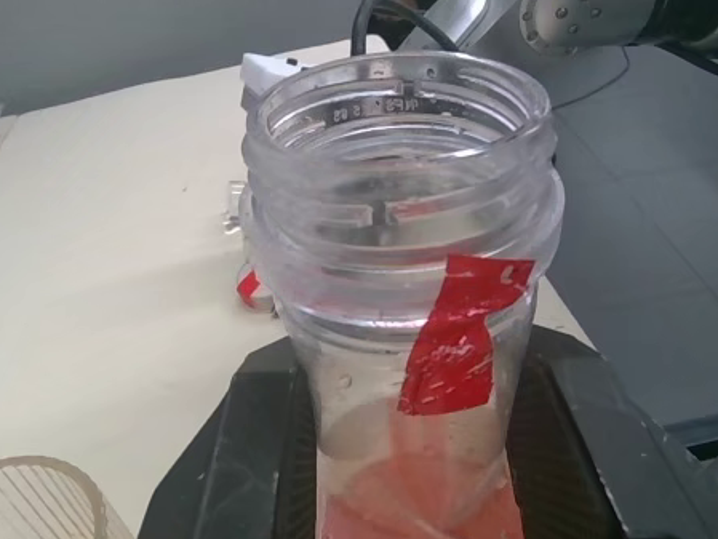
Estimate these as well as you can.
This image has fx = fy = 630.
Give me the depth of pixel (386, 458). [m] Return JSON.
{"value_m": 0.080}
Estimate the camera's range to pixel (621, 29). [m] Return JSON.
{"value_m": 0.300}
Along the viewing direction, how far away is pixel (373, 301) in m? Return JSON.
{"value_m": 0.066}
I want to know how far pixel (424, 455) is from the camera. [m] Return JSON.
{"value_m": 0.079}
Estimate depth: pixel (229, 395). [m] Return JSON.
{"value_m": 0.073}
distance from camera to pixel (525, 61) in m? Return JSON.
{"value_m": 0.309}
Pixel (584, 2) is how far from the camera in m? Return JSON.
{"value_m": 0.287}
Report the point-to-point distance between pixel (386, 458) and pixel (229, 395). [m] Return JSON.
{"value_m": 0.022}
